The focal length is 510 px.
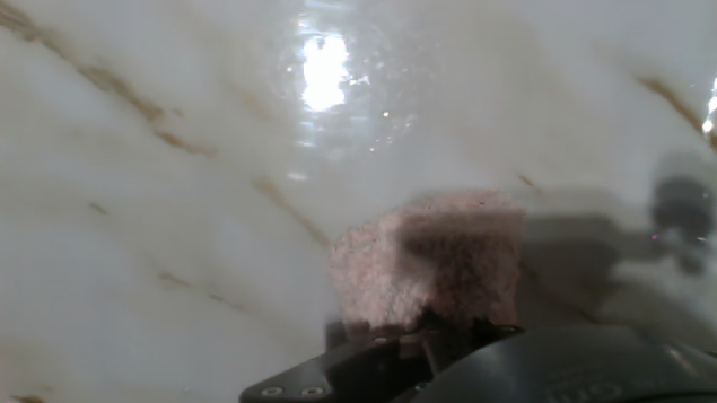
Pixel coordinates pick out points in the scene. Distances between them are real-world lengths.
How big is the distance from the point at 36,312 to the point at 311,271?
5.15 inches

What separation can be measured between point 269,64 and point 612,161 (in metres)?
0.16

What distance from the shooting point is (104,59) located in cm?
23.0

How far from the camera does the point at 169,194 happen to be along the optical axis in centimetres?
23.4

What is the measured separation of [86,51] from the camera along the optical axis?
9.04 inches

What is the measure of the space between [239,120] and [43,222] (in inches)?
4.06

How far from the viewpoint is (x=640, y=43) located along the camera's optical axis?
0.22 m

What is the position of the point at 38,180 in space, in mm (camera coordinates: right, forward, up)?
(-146, 236, 10)

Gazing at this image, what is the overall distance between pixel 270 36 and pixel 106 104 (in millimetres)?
80

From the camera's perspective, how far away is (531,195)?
0.23 meters

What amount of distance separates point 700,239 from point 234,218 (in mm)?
210

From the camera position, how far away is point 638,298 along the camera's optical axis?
0.23 metres

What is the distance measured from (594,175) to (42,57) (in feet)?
0.82

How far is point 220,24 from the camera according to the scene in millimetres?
226

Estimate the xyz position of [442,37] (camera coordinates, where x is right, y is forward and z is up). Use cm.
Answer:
(3.6, 22.3, 7.1)

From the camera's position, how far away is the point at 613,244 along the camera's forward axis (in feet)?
0.75

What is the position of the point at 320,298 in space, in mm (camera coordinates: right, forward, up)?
(-18, 236, -45)

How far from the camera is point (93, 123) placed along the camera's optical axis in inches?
9.16
